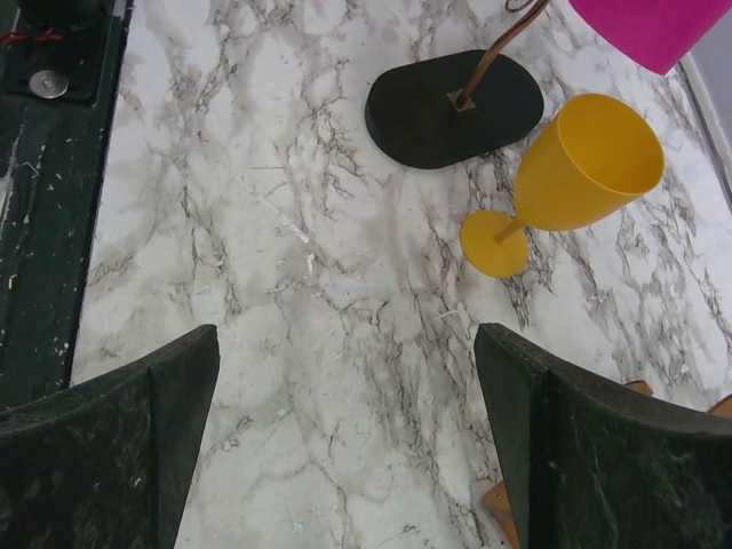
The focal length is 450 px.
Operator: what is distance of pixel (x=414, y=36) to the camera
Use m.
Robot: about 0.531 m
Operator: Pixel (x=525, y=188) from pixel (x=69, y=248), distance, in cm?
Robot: about 36.2 cm
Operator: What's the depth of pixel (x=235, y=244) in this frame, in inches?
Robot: about 15.3 in
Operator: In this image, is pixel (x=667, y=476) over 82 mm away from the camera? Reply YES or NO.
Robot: NO
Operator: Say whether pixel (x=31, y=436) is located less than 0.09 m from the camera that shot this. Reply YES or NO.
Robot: YES
